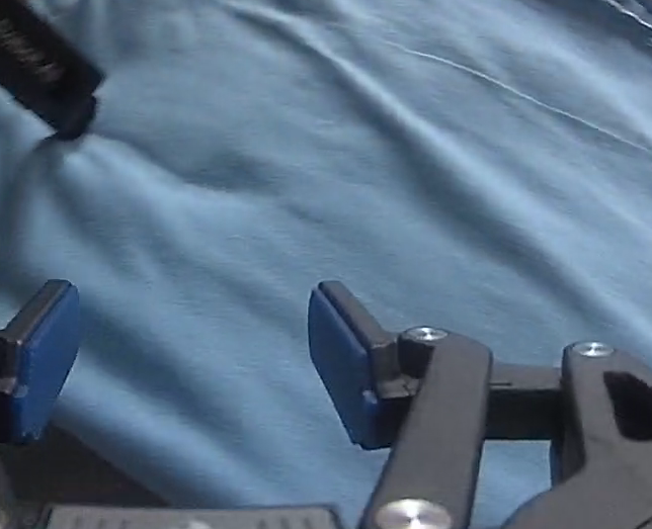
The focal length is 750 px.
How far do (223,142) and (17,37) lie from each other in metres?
0.096

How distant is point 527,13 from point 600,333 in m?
0.158

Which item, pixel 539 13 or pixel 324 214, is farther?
pixel 539 13

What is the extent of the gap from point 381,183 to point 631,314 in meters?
0.093

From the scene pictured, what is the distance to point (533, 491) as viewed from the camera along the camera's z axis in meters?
0.189

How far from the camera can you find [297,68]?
0.272 meters

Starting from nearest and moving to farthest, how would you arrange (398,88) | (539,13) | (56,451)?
1. (56,451)
2. (398,88)
3. (539,13)

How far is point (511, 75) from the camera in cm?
28.4

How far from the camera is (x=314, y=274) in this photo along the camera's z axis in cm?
22.2

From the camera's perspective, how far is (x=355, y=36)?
28.3 cm

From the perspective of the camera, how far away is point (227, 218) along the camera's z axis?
0.230 meters

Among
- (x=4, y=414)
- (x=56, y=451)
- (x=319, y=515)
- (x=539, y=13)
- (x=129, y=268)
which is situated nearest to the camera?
(x=319, y=515)

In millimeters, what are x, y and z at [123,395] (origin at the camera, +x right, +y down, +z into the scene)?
(-52, 36, 194)

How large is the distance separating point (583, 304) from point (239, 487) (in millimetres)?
117

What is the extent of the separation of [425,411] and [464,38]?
237 millimetres

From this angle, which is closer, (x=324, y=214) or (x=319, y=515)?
(x=319, y=515)

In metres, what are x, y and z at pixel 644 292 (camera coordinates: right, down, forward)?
(0.104, 0.013, 0.233)

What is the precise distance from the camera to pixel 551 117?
0.276 metres

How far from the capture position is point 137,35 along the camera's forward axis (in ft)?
0.920

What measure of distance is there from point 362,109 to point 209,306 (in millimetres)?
94

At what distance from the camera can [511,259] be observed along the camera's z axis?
23.3 centimetres

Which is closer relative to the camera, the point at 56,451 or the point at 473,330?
the point at 56,451

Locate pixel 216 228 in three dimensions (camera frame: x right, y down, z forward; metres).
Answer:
(-0.033, -0.011, 0.228)
